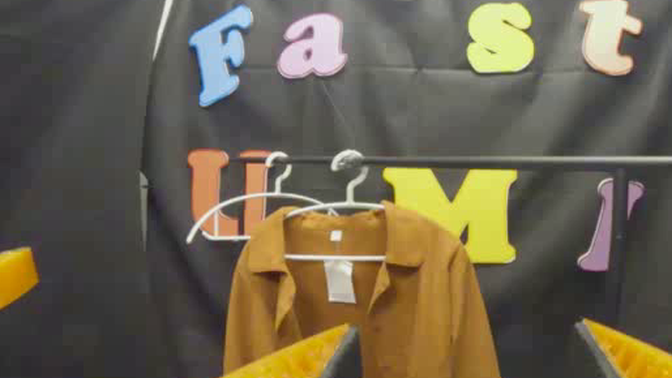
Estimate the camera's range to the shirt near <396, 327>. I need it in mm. 667
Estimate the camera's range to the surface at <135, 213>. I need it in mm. 1248
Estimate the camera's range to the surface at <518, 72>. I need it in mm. 1022
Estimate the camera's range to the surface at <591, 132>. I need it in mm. 943
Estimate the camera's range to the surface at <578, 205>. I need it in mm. 930
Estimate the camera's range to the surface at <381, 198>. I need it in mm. 1080
